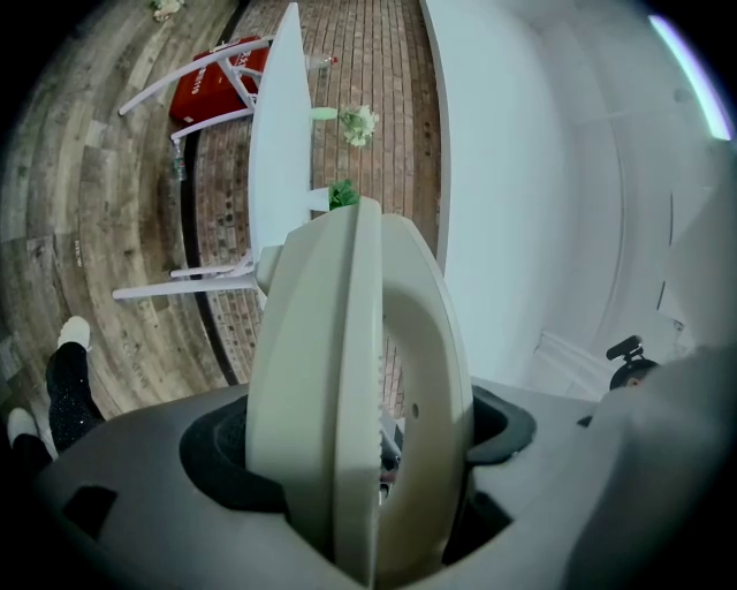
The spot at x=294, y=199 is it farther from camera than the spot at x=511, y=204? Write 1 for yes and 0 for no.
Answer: 0
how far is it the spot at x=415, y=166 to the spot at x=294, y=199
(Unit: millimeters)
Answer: roughly 699mm
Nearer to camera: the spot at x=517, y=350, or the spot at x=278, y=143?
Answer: the spot at x=278, y=143
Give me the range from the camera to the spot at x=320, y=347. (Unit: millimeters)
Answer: roughly 61mm
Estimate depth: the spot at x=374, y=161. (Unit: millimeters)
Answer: roughly 755mm
